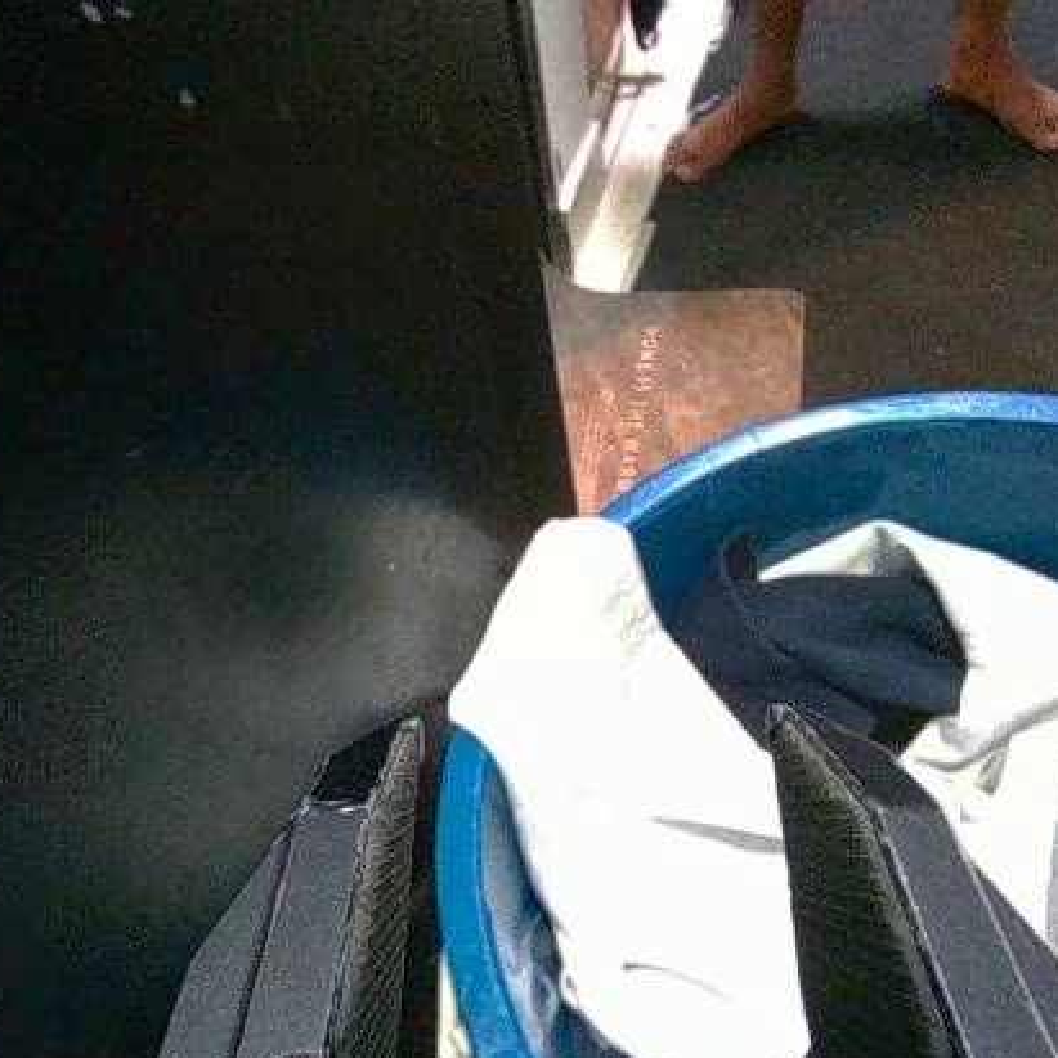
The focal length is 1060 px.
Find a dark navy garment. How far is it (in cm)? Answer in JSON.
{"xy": [858, 649], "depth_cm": 36.5}
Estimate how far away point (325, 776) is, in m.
0.099
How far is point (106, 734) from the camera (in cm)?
19.6
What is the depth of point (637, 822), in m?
0.360
